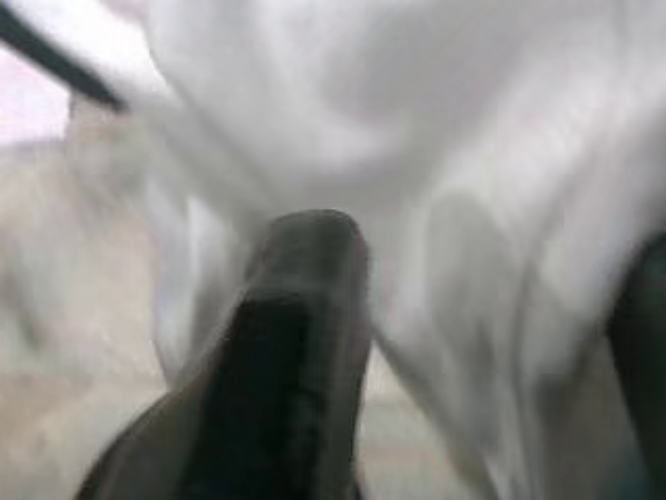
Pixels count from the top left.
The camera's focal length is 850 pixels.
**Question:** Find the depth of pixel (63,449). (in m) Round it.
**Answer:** 0.92 m

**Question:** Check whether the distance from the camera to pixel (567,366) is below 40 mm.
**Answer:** no

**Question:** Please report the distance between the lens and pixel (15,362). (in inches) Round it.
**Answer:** 38 in

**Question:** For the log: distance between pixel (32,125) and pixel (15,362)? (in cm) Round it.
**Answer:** 30 cm

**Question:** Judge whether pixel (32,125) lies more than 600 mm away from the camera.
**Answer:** yes

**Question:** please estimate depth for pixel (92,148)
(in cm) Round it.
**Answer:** 103 cm

